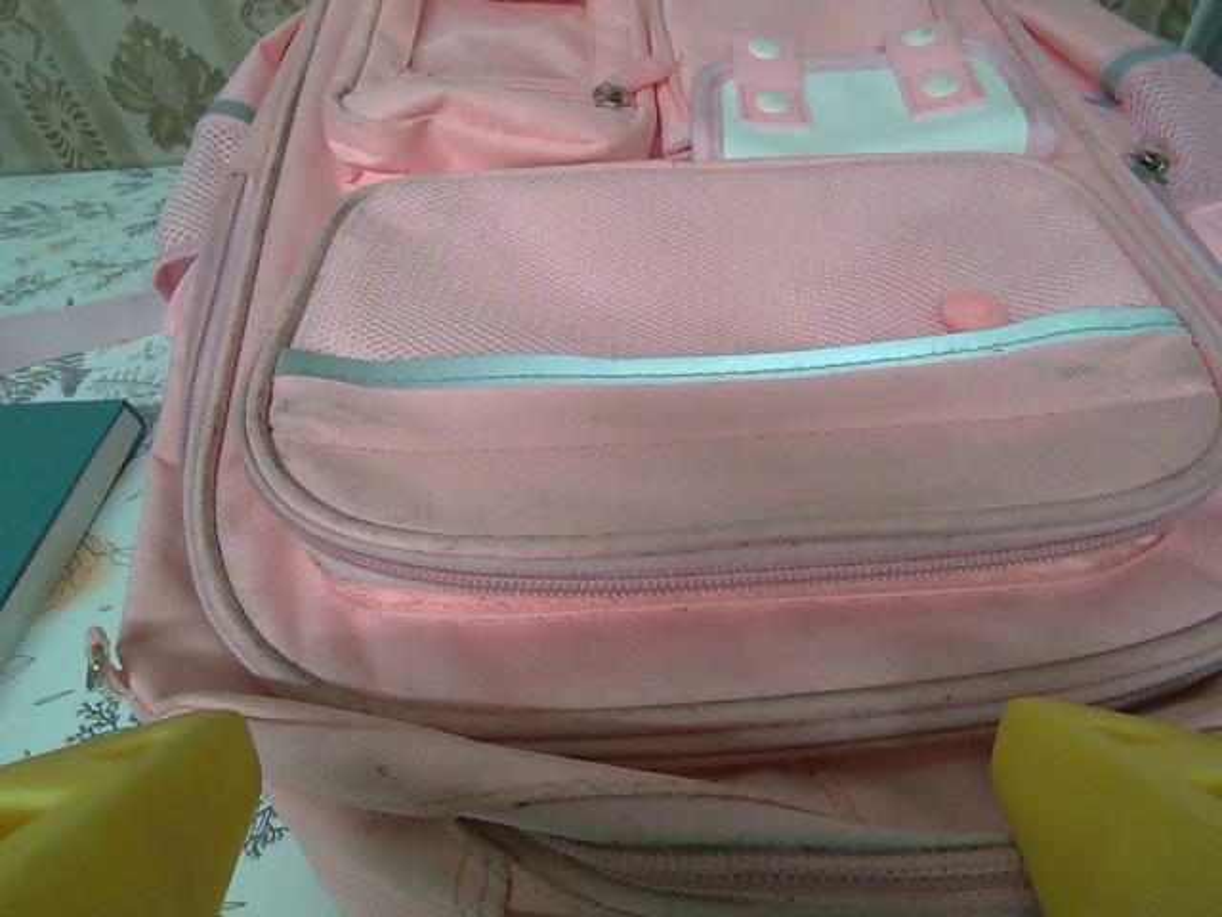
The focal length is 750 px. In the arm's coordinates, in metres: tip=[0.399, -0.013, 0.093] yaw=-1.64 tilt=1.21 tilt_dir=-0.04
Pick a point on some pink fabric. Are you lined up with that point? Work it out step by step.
Pink fabric: at (583, 807)
Where the gripper would land if lowered straight down: (638, 823)
Error right in the image ≈ -0.008 m
Error up in the image ≈ 0.002 m
Image right, in the arm's axes = (cos(yaw), sin(yaw)) = (cos(-1.64), sin(-1.64)) = (-0.069, -0.998)
Image up, in the arm's axes = (-sin(yaw), cos(yaw)) = (0.998, -0.069)
Move = error right × image right + error up × image up = -0.008 × (-0.069, -0.998) + 0.002 × (0.998, -0.069) = (0.003, 0.008) m
Target = tip + move = (0.399, -0.013) + (0.003, 0.008) = (0.402, -0.005) m
Length of the move = √(0.003² + 0.008²) = 0.009 m
Lined up (within 0.02 m)? 0.009 < 0.02, so yes
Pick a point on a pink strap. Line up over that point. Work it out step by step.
Pink strap: at (35, 339)
Where the gripper would land if lowered straight down: (638, 823)
Error right in the image ≈ -0.240 m
Error up in the image ≈ 0.204 m
Image right, in the arm's axes = (cos(yaw), sin(yaw)) = (cos(-1.64), sin(-1.64)) = (-0.069, -0.998)
Image up, in the arm's axes = (-sin(yaw), cos(yaw)) = (0.998, -0.069)
Move = error right × image right + error up × image up = -0.240 × (-0.069, -0.998) + 0.204 × (0.998, -0.069) = (0.220, 0.225) m
Target = tip + move = (0.399, -0.013) + (0.220, 0.225) = (0.619, 0.212) m
Length of the move = √(0.220² + 0.225²) = 0.315 m
Lined up already (within 0.02 m)? 0.315 ≥ 0.02, so no
